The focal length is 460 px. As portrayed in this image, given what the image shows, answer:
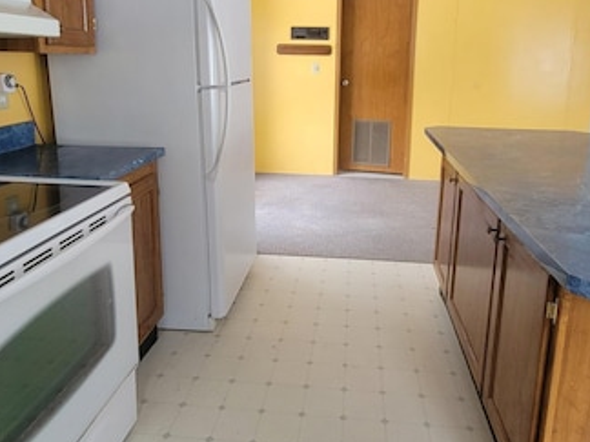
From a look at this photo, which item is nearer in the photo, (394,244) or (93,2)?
(93,2)

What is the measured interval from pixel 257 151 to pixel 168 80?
10.5 ft

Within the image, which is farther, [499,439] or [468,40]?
[468,40]

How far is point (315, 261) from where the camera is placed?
10.4ft

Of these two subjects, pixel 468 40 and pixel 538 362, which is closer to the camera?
pixel 538 362

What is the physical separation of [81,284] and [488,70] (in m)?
4.40

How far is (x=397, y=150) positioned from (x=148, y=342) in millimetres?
3585

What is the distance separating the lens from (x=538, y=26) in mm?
4255

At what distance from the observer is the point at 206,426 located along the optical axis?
6.10 feet

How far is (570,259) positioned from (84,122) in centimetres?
197

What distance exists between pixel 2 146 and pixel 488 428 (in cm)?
223

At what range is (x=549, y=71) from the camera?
439 centimetres

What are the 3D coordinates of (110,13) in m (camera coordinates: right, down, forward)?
(-0.80, -0.91, 1.93)

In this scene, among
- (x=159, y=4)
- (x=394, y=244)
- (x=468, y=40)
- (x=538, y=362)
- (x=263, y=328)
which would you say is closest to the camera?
(x=538, y=362)

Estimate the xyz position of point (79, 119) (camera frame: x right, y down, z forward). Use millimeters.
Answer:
(-972, -479, 2089)

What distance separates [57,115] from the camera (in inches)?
82.6

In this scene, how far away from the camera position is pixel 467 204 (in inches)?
78.1

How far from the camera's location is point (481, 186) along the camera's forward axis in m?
1.51

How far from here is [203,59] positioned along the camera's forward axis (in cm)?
192

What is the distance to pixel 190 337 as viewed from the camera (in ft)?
7.81

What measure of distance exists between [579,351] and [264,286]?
1.90 meters

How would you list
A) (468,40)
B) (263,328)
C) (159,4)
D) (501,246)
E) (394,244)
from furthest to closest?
(468,40), (394,244), (263,328), (159,4), (501,246)

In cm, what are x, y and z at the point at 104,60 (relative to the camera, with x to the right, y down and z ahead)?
(-84, -72, 199)
